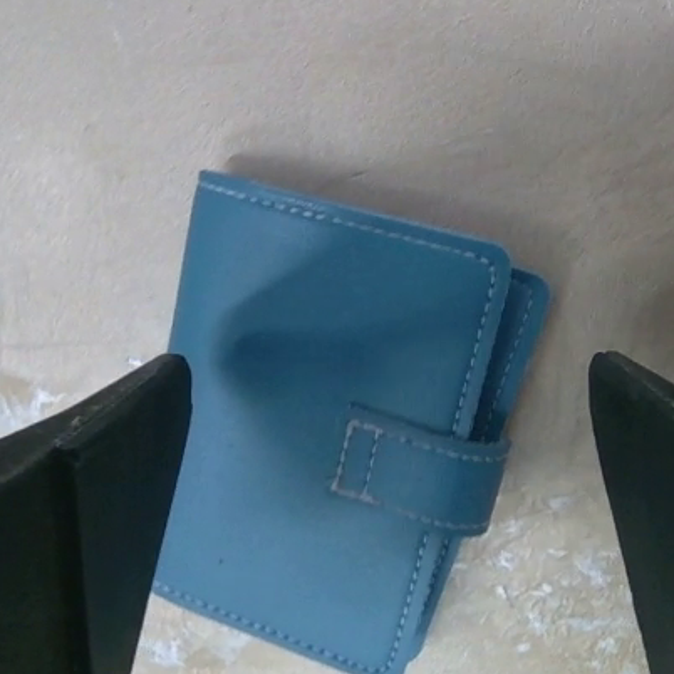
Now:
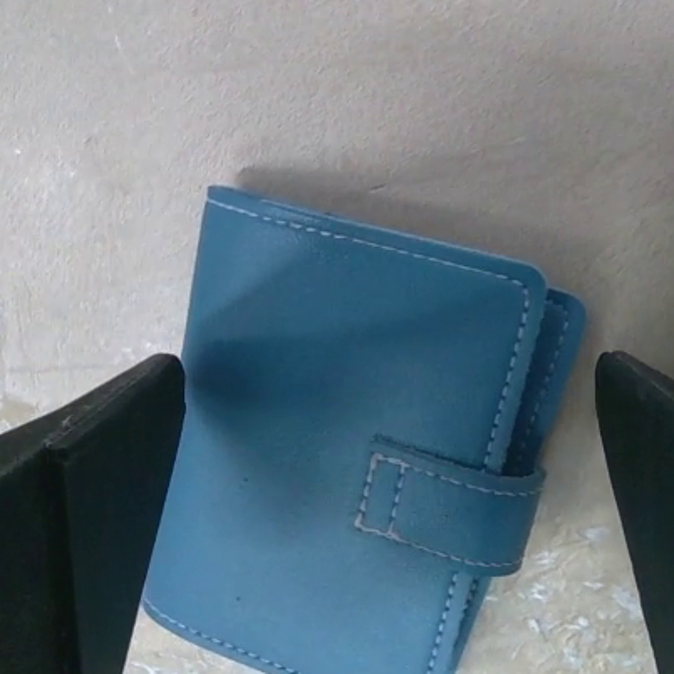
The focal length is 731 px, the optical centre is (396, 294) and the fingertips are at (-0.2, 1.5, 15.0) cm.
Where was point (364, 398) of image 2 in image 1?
[343, 368]
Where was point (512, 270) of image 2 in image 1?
[479, 249]
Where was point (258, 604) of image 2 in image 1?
[240, 566]
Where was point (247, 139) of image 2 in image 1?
[236, 128]
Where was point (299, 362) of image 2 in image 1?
[283, 336]
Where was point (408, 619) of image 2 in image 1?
[381, 580]
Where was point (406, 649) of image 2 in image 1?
[380, 609]
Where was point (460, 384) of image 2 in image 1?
[431, 356]
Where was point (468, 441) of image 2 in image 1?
[438, 409]
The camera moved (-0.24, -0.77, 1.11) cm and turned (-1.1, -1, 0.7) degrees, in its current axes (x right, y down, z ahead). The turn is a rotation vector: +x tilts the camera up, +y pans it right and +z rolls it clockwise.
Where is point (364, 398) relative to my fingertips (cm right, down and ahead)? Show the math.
Match in image 1: (343, 368)
Lens distortion: small
Without the rotation = (343, 368) rotated by (1.1, 1, -0.7) degrees = (357, 354)
Parallax in y = 354 - 398 = -44 px
Pixels from centre = 354 - 294 = 60 px
Depth = (focal length * move down - pixels from centre * move ahead) / parallax = (731 * (-0.77) - 60 * 1.11) / (-44) = (-562.87 - 66.6) / (-44) = -629.47 / (-44) = 14.3 cm
Right of the camera = (x - centre x) * depth / focal length = (364 - 396) * 14.3 / 731 = -0.6 cm
Down from the camera = (y - centre y) * depth / focal length = (398 - 294) * 14.3 / 731 = 2.0 cm
Offset = (right, down, depth) - fingertips = (-0.6, 2.0, 14.3) - (-0.2, 1.5, 15.0) = (-0.4, 0.5, -0.7) cm
Would closing now pinch that exact spot? yes
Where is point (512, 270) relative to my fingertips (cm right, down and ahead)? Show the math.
Match in image 1: (479, 249)
Lens distortion: small
Without the rotation = (479, 249) rotated by (1.1, 1, -0.7) degrees = (491, 234)
Parallax in y = 234 - 270 = -36 px
Pixels from centre = 234 - 294 = -60 px
Depth = (focal length * move down - pixels from centre * move ahead) / parallax = (731 * (-0.77) - (-60) * 1.11) / (-36) = (-562.87 - (-66.6)) / (-36) = -496.27 / (-36) = 13.8 cm
Right of the camera = (x - centre x) * depth / focal length = (512 - 396) * 13.8 / 731 = 2.2 cm
Down from the camera = (y - centre y) * depth / focal length = (270 - 294) * 13.8 / 731 = -0.5 cm
Offset = (right, down, depth) - fingertips = (2.2, -0.5, 13.8) - (-0.2, 1.5, 15.0) = (2.4, -2.0, -1.2) cm
Would closing now pinch that exact spot? no
